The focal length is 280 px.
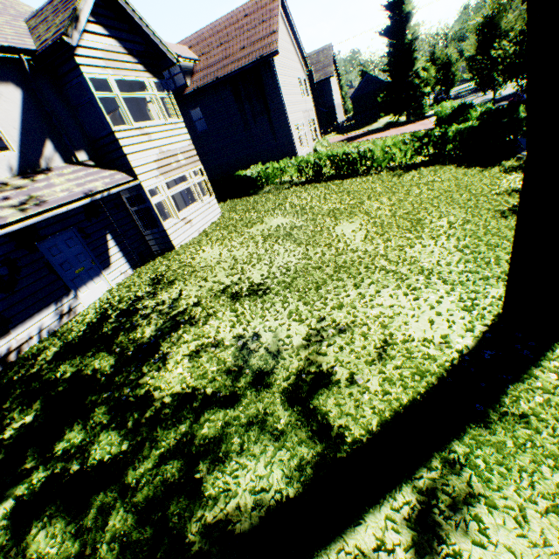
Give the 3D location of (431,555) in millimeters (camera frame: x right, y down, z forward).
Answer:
(1365, 2482, 2518)

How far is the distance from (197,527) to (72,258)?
336 inches

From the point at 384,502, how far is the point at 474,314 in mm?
3689

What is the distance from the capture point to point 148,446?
398 cm

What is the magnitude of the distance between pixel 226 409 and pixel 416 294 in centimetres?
425

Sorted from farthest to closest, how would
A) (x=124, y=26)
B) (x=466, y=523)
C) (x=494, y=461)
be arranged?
(x=124, y=26) > (x=494, y=461) > (x=466, y=523)

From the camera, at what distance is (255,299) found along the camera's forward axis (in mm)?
6742

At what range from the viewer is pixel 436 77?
3459cm

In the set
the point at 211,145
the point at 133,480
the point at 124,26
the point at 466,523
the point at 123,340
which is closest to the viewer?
the point at 466,523

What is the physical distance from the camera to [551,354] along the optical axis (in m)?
4.05

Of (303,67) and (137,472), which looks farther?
(303,67)

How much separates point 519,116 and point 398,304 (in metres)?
13.0

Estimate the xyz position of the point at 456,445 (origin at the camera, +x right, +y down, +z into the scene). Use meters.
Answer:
(2.06, 1.94, 3.26)

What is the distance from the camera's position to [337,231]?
9.55 metres

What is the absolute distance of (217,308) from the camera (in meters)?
6.70

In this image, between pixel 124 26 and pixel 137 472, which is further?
pixel 124 26

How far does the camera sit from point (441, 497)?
2.81 m

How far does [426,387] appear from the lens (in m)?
3.91

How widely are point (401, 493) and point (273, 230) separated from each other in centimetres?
913

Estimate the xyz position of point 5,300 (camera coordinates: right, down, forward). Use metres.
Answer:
(-6.88, 0.54, 7.02)

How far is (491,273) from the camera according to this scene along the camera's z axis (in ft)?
19.6

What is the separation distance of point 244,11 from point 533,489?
92.0 feet
